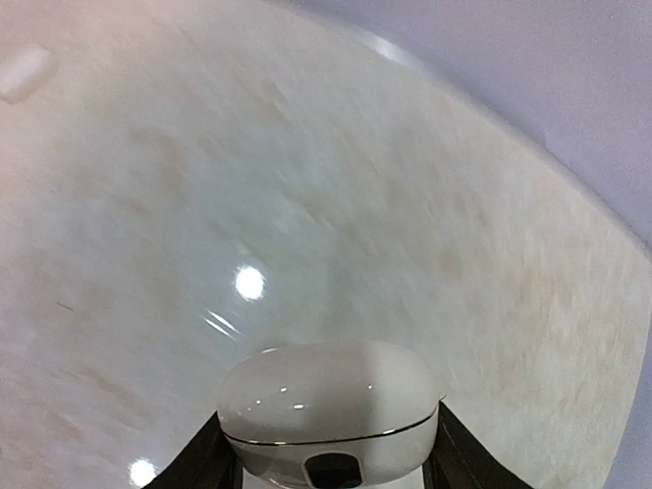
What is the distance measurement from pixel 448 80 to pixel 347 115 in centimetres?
12.7

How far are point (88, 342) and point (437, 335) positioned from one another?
0.259 m

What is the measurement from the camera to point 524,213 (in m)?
0.291

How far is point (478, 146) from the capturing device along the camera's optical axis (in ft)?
0.979

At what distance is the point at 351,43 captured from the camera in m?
0.302

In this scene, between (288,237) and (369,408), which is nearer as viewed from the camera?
(369,408)

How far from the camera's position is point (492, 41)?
0.910ft

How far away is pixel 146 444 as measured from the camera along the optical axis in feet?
0.633

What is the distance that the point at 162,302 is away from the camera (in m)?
0.220

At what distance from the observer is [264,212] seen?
247mm

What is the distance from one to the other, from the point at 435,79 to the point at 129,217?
303 millimetres

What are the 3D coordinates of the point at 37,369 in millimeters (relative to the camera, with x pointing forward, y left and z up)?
(187, 220, -95)

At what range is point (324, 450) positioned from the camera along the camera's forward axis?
7.1cm

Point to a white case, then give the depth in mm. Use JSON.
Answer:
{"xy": [331, 409], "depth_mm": 71}

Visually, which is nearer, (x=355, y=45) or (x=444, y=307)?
(x=444, y=307)

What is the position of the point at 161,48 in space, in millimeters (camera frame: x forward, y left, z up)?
(266, 156, 183)

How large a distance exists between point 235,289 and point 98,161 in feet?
0.512

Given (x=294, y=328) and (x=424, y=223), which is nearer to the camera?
(x=294, y=328)
